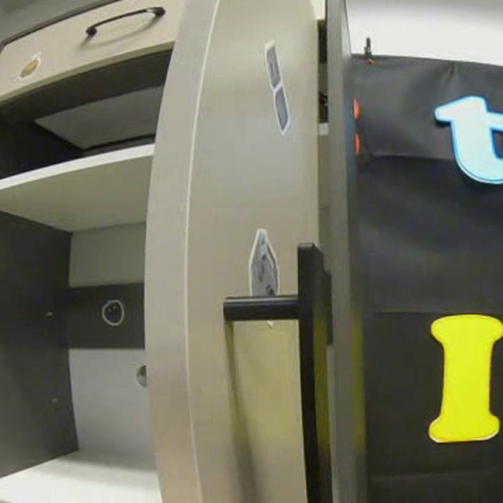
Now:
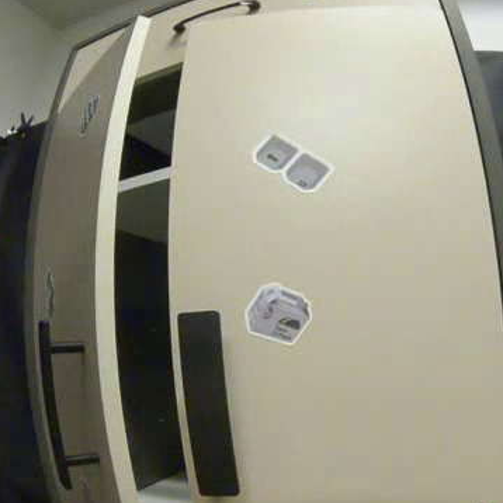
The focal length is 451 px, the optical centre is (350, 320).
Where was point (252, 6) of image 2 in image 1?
[157, 12]
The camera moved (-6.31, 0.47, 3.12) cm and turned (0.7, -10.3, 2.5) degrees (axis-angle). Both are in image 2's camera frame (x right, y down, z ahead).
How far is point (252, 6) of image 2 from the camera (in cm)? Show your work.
In image 1: (157, 12)
Lens distortion: too large to triangulate
Depth by eye ≈ 40.6 cm
